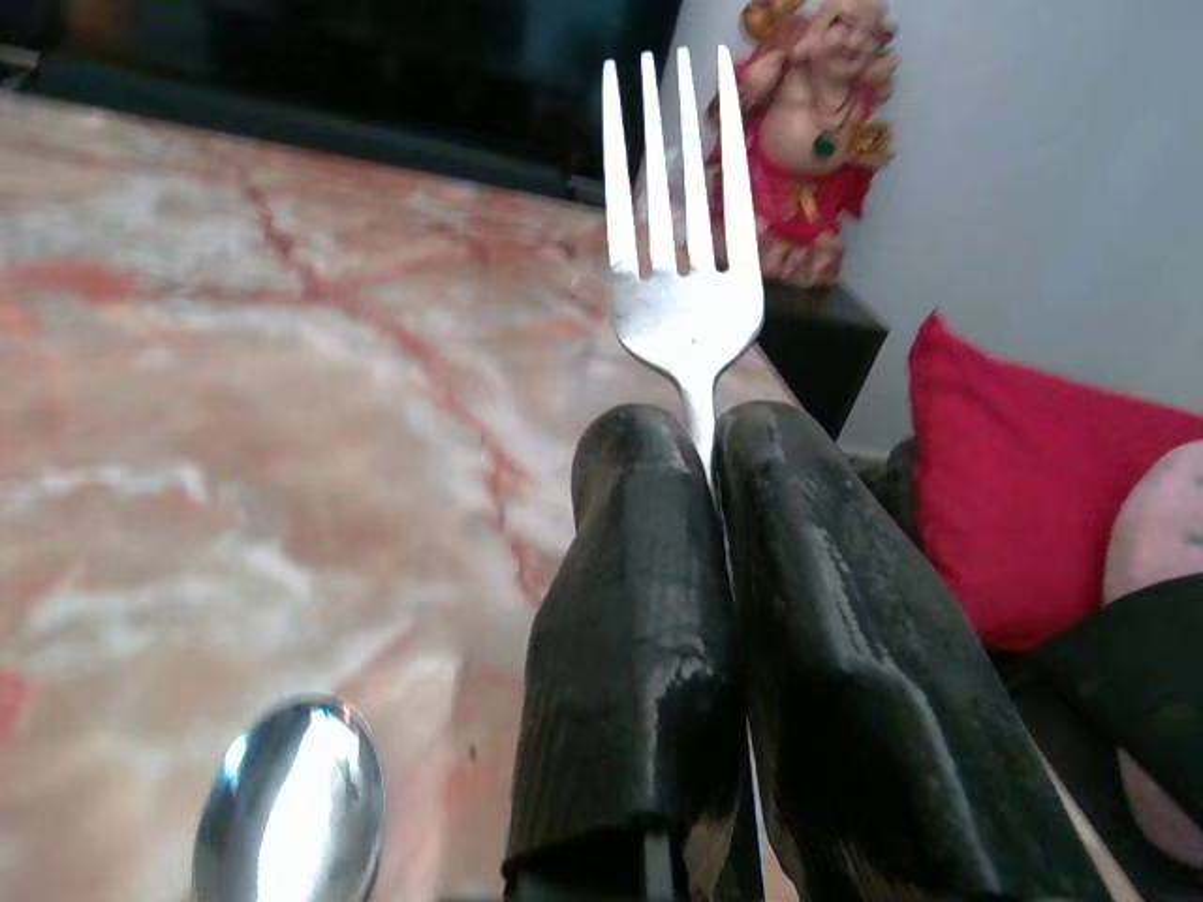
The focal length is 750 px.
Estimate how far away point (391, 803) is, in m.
0.200
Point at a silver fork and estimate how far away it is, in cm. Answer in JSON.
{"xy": [687, 324], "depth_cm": 11.2}
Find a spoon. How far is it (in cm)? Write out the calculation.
Pixel: (290, 831)
Edges: (209, 798), (384, 798)
Apparent size = 384 - 209 = 175 px
True size ≈ 4.0 cm
Depth = focal length * true size / apparent size = 750 * 4.0 / 175 = 17.1 cm
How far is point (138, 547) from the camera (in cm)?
25.5
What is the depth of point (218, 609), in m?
0.241
